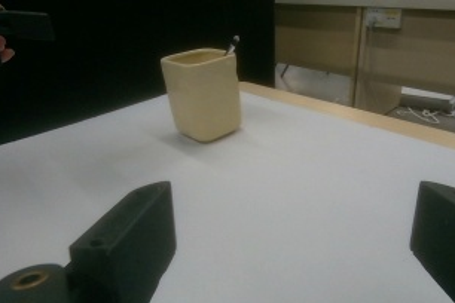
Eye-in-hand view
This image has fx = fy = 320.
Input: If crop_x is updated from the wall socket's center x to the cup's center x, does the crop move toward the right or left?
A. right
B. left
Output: B. left
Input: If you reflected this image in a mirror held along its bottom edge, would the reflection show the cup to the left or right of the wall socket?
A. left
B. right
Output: A. left
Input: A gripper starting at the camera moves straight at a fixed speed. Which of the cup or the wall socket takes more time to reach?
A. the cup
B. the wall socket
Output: B. the wall socket
